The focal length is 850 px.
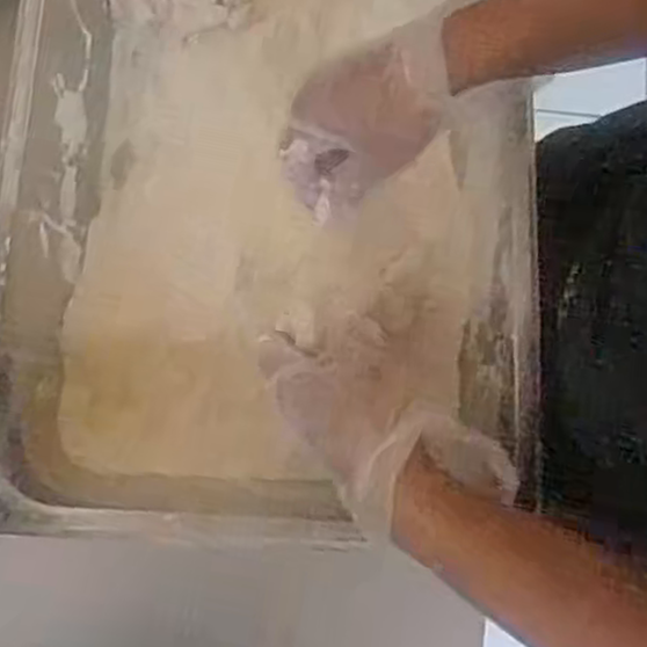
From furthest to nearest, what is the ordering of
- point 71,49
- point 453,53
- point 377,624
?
point 377,624 → point 71,49 → point 453,53

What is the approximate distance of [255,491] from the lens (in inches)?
23.90

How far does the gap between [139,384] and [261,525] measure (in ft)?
0.583

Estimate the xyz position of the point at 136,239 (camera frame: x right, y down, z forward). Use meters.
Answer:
(-0.143, -0.066, 0.635)

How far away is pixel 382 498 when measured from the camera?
45.3 cm

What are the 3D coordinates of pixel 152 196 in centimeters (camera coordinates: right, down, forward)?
(-13.4, -10.1, 64.8)

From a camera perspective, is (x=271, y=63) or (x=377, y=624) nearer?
(x=271, y=63)

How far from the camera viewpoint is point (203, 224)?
0.641 metres

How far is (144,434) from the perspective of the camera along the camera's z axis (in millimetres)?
617

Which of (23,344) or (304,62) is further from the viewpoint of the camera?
(304,62)

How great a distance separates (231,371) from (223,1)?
0.972 ft

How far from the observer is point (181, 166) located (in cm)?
65.4

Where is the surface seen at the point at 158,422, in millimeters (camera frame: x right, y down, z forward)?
(-119, 66, 621)

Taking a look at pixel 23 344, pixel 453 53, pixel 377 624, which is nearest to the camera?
pixel 453 53

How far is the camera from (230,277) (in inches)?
24.28

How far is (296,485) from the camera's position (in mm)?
610

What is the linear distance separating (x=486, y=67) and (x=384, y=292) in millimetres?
180

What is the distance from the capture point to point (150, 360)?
0.635 metres

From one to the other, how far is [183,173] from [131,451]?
210 millimetres

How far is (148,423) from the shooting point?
620mm

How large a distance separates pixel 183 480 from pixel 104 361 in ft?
0.340

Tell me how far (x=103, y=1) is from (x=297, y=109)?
0.253 metres
